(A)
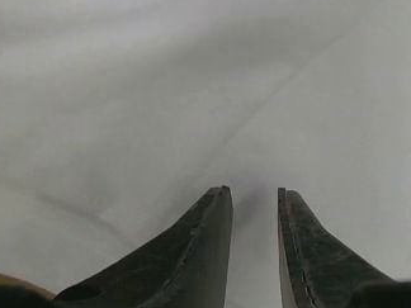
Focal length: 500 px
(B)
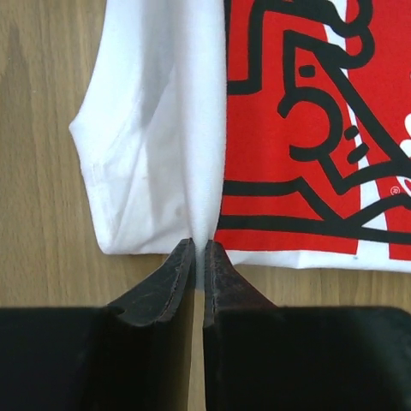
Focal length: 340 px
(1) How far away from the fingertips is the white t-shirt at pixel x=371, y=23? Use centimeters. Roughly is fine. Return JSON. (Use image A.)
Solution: {"estimate_cm": 7}
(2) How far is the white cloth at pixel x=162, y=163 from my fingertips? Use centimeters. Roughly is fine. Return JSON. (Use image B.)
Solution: {"estimate_cm": 7}
